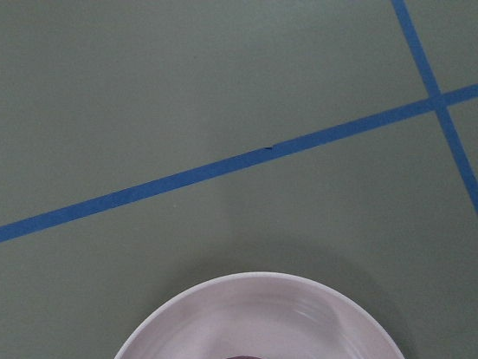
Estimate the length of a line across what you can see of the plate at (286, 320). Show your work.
Real size ≈ 16.2 cm
Edge pixels: (125, 344), (394, 344)
Apparent size = 394 - 125 = 269 px
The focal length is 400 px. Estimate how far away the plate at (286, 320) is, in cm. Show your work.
Distance from the camera = focal length * real size / apparent size = 400 * 16.2 / 269 = 24.1 cm
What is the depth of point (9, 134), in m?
0.270
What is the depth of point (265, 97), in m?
0.287
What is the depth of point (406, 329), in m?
0.270
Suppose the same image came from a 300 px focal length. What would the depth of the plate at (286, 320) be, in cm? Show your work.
Distance from the camera = focal length * real size / apparent size = 300 * 16.2 / 269 = 18.1 cm
